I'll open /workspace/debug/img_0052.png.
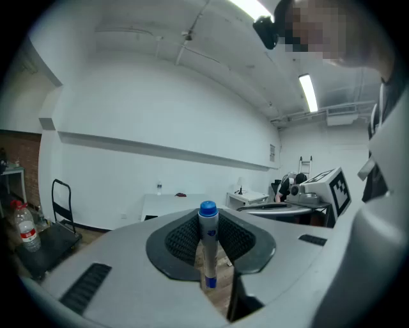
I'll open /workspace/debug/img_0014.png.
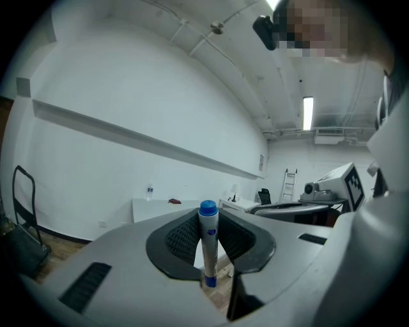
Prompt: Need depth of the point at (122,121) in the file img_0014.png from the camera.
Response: about 0.6 meters

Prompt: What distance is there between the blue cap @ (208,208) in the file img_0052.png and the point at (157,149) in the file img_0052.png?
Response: about 1.3 meters

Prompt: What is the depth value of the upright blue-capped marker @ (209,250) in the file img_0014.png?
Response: about 0.1 meters

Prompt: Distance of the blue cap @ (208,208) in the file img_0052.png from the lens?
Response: about 0.1 meters

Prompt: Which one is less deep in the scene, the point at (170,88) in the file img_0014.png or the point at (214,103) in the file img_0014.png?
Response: the point at (170,88) in the file img_0014.png

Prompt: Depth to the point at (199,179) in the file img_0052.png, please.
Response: about 1.5 meters

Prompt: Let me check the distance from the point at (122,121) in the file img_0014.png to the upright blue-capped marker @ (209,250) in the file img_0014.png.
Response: about 1.0 meters

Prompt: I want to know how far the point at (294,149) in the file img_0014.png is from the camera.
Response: about 2.5 meters

